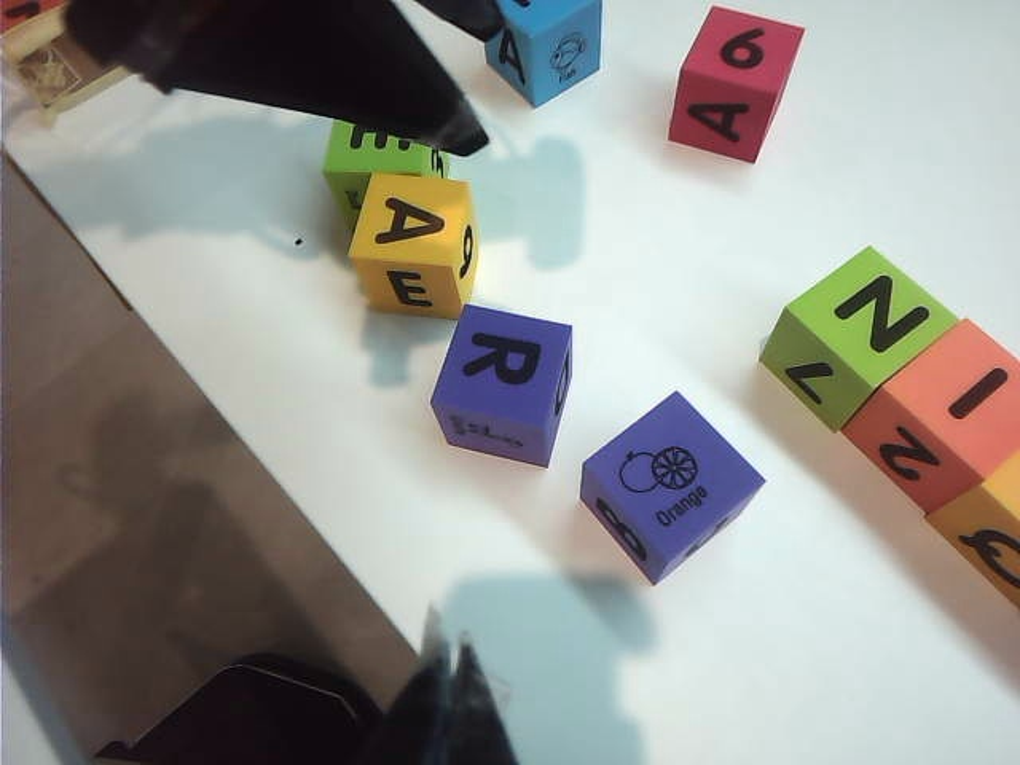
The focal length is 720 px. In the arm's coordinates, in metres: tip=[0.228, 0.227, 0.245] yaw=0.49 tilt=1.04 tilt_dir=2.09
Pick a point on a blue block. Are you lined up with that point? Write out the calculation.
Blue block: pixel (550, 45)
Spot straight below the gripper: (530, 733)
Offset right in the image: about 0.009 m
Offset up in the image: about 0.346 m
Image right, in the arm's axes = (cos(yaw), sin(yaw)) = (cos(0.49), sin(0.49)) = (0.882, 0.471)
Image up, in the arm's axes = (-sin(yaw), cos(yaw)) = (-0.471, 0.882)
Move = offset right * image right + offset up * image up = 0.009 * (0.882, 0.471) + 0.346 * (-0.471, 0.882) = (-0.155, 0.309) m
New position = tip + move = (0.228, 0.227) + (-0.155, 0.309) = (0.073, 0.536) m
Distance to move = sqrt((-0.155)^2 + 0.309^2) = 0.346 m
Lined up (within 0.02 m)? 0.346 >= 0.02, so no
